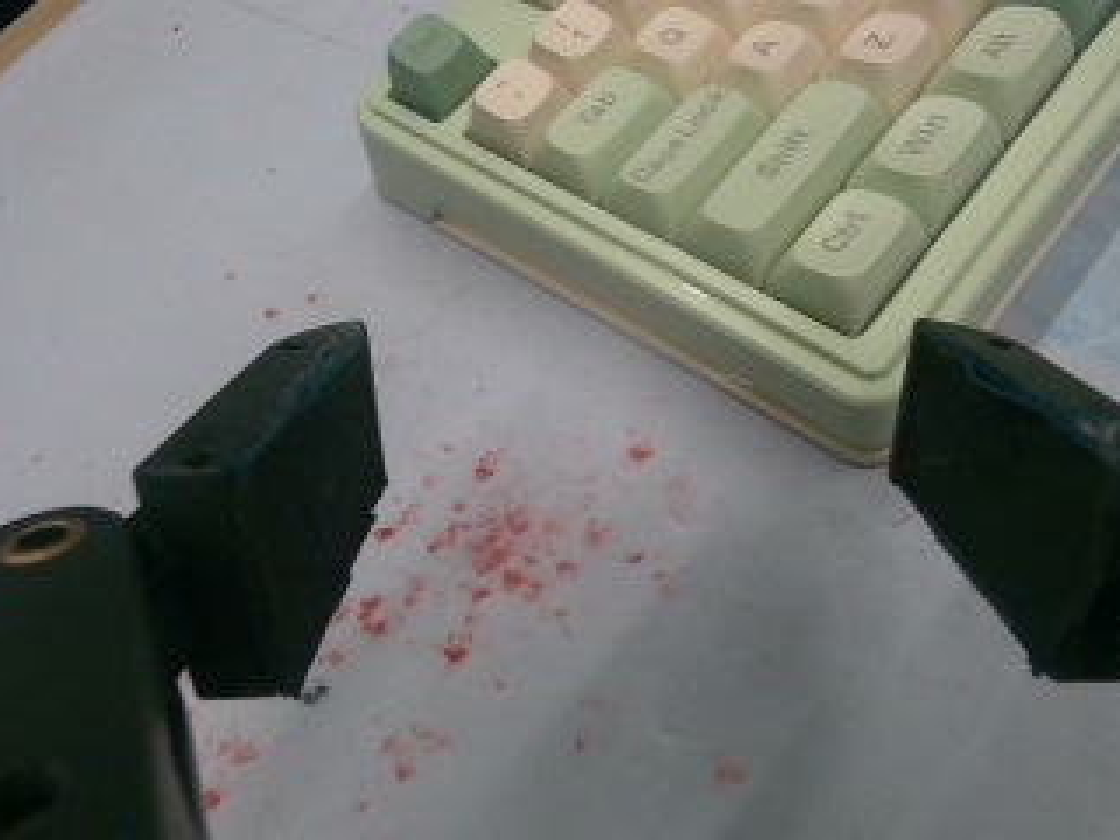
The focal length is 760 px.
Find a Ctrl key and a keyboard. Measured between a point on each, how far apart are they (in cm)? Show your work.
Ctrl key: pixel (838, 274), depth ≈ 11.8 cm
Keyboard: pixel (782, 176), depth ≈ 12.9 cm
Gap in the image plane ≈ 2.0 cm
Depth gap = 12.9 − 11.8 = 1.1 cm
Distance = √(gap in the image plane² + depth gap²) = √(2.0² + 1.1²) = 2.3 cm
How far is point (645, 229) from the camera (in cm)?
14.0
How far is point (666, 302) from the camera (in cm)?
13.6
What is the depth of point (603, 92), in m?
0.149
